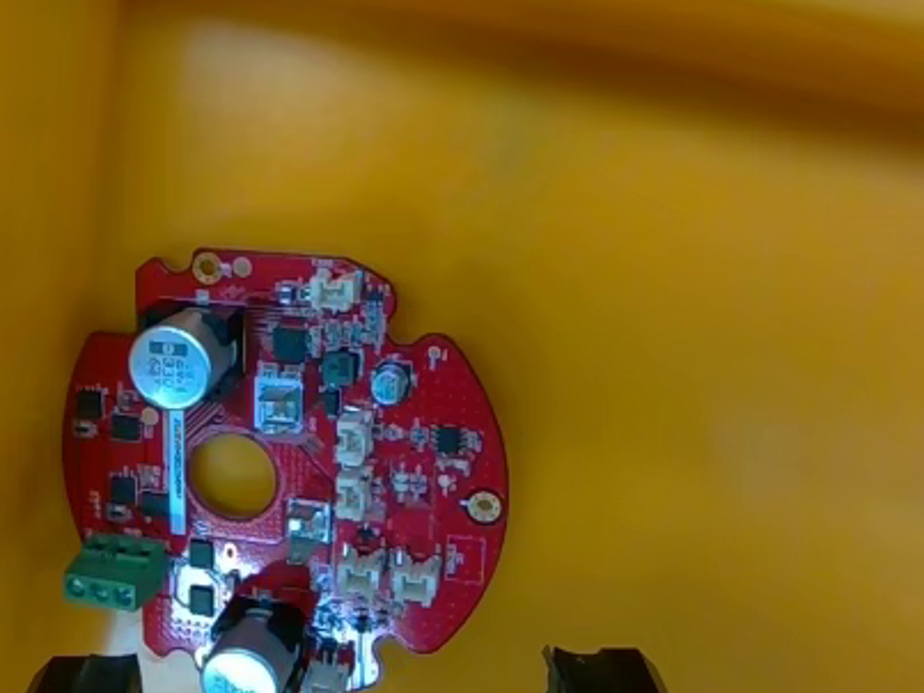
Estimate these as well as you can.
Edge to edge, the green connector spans 0.019 metres.
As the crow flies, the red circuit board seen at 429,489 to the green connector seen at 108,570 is 0.065 metres.
